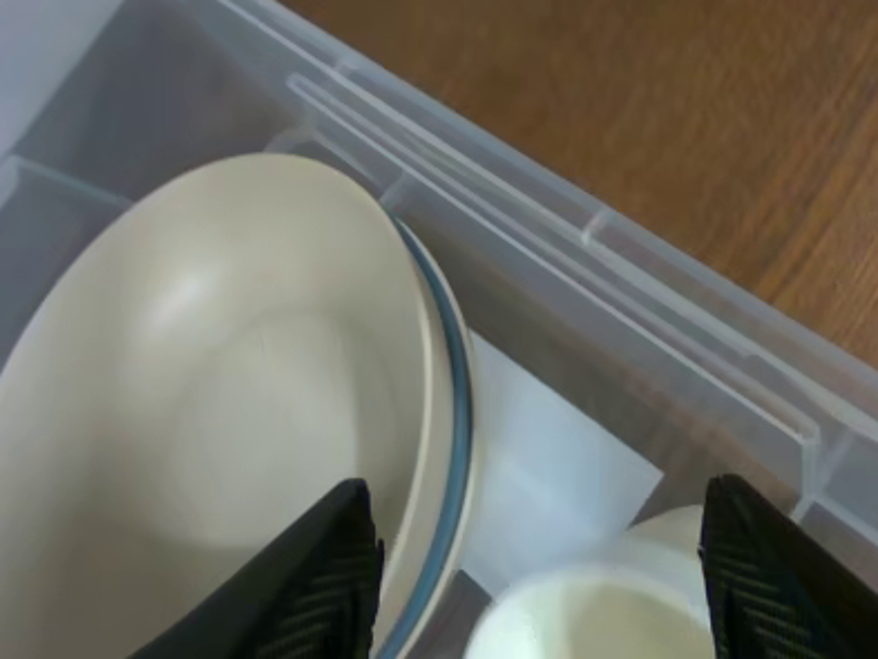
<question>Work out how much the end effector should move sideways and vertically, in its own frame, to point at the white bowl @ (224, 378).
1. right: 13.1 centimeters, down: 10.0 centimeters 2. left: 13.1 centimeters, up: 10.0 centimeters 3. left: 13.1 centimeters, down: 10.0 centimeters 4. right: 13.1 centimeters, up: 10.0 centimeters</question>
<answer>3. left: 13.1 centimeters, down: 10.0 centimeters</answer>
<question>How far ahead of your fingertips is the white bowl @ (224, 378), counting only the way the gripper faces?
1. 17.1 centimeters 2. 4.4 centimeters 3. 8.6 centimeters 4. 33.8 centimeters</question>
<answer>1. 17.1 centimeters</answer>
